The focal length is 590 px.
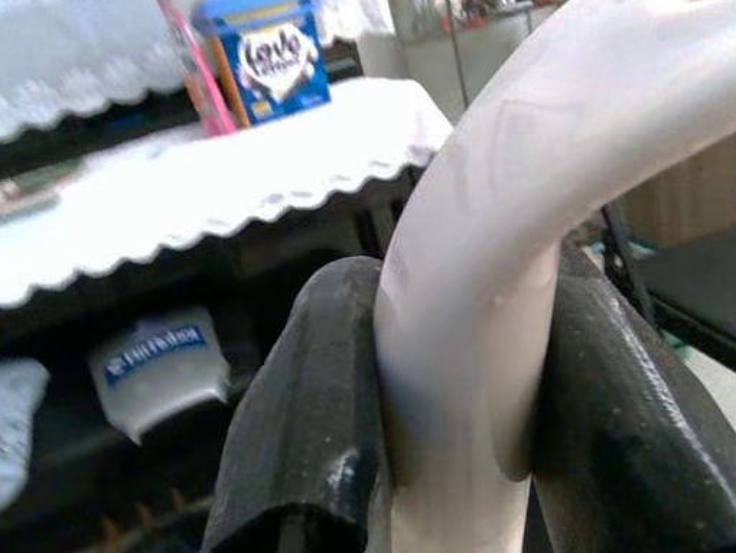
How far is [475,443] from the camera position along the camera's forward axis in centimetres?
6.7

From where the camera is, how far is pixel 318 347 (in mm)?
63

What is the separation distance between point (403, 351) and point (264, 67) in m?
0.815

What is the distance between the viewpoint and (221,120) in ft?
2.601

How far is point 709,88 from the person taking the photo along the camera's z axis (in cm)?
6.0

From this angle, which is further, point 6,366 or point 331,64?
point 331,64

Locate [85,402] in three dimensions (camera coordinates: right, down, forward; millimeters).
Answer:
(-405, 180, 820)

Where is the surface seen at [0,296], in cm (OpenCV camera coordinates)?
(-46.1, 2.5, 72.3)

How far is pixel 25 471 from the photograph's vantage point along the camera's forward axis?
2.383ft

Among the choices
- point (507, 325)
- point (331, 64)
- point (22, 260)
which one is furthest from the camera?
point (331, 64)

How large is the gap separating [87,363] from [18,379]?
9.4 centimetres

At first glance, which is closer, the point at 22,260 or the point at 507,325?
the point at 507,325

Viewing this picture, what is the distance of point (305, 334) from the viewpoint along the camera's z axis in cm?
6.6

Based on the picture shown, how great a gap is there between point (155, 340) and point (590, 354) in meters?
0.851

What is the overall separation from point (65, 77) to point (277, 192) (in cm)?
42.4

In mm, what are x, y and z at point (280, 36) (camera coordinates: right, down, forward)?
(-121, -333, 800)

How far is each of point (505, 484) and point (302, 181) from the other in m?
0.735

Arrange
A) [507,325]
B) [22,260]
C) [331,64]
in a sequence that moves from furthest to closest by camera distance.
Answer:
[331,64], [22,260], [507,325]

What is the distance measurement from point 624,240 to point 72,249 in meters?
0.747

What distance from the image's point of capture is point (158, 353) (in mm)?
816

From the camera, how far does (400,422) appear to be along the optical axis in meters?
0.067

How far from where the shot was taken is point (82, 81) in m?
0.916

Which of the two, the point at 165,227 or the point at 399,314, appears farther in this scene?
the point at 165,227
